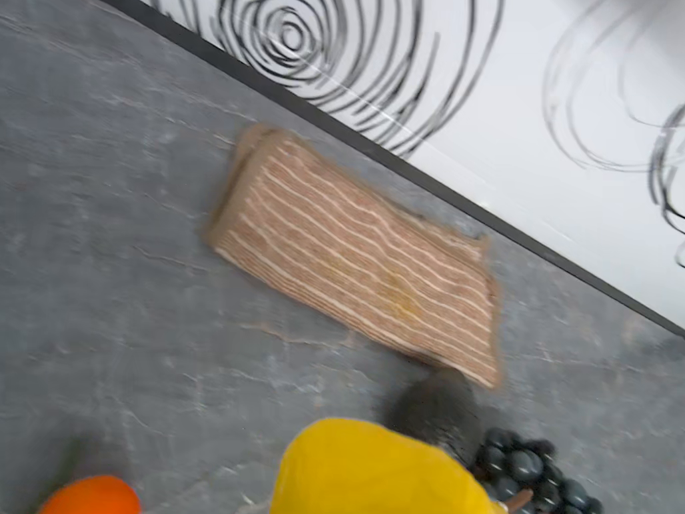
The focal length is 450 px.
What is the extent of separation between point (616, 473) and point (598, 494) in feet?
0.147

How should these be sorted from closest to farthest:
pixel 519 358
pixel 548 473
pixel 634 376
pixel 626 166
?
pixel 548 473 < pixel 519 358 < pixel 626 166 < pixel 634 376

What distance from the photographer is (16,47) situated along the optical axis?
27.5 cm

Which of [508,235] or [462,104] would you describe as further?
[508,235]

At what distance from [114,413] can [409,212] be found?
261 mm

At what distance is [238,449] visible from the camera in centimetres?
24.2

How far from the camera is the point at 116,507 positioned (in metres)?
0.175

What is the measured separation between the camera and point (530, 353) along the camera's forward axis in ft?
1.346

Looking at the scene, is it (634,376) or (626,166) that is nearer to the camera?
(626,166)

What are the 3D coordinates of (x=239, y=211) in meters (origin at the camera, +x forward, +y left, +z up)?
(0.287, 0.061, 0.025)

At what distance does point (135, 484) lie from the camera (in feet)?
0.695

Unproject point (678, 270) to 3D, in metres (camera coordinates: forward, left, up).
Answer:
(0.562, -0.454, -0.017)

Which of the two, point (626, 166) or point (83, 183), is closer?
point (83, 183)

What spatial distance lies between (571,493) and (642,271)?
38.6 cm

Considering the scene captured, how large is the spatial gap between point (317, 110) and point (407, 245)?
0.460ft

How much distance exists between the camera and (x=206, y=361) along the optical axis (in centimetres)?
25.3

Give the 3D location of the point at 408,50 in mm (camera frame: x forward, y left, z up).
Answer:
(378, -56, 154)

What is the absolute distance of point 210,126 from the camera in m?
0.322

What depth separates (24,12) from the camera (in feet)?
0.941

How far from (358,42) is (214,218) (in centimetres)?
18.6

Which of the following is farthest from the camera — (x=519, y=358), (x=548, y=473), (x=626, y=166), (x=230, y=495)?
(x=626, y=166)

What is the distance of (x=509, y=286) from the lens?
434 millimetres

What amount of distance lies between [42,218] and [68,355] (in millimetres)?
67
